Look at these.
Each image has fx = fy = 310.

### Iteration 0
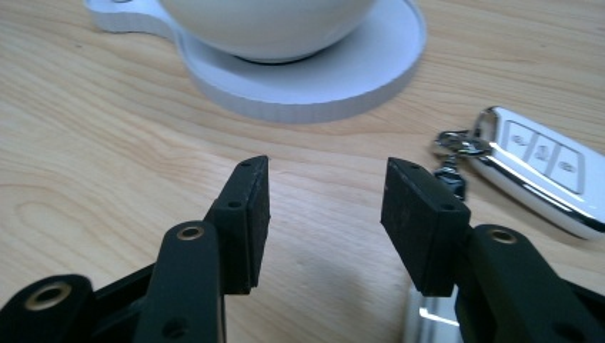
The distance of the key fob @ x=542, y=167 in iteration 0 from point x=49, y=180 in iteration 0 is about 0.239 metres.

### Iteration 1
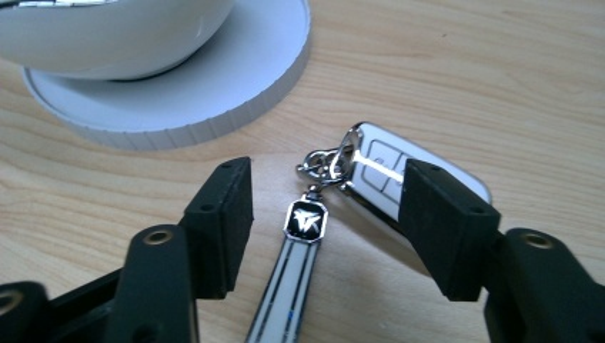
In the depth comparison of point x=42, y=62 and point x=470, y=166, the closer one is point x=42, y=62.

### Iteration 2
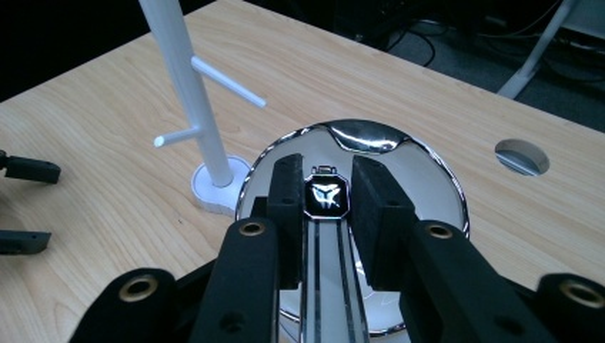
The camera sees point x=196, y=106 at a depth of 0.217 metres.
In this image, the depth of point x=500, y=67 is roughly 1.461 metres.
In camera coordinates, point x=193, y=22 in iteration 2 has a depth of 0.516 metres.
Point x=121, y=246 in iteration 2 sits 0.268 metres from the camera.

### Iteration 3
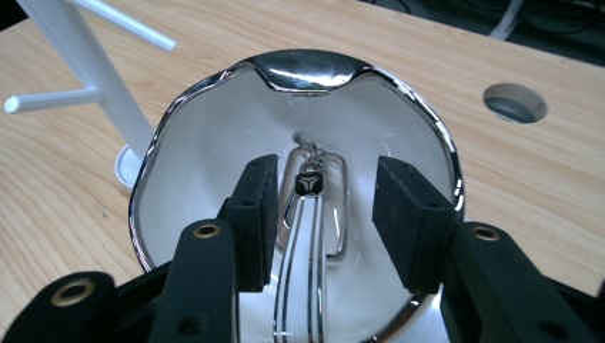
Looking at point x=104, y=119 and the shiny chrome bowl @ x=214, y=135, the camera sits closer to the shiny chrome bowl @ x=214, y=135.
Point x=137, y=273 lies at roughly 0.198 metres from the camera.
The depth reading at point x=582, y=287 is 0.176 metres.

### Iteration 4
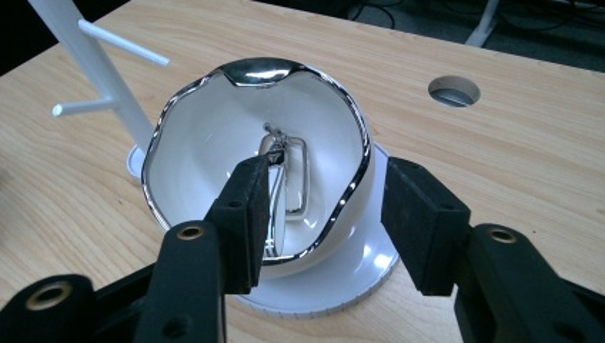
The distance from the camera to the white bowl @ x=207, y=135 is 0.226 metres.
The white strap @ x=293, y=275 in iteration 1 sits 0.119 metres from the camera.
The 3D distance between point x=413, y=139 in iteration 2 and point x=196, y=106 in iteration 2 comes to 0.146 metres.
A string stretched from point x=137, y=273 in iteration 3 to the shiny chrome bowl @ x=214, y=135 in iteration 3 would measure 0.109 metres.
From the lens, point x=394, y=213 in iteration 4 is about 0.096 metres away.
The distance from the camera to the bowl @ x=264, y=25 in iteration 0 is 0.140 metres.
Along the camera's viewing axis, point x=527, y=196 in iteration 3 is 0.211 metres out.
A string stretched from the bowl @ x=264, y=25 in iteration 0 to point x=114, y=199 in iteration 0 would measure 0.111 metres.
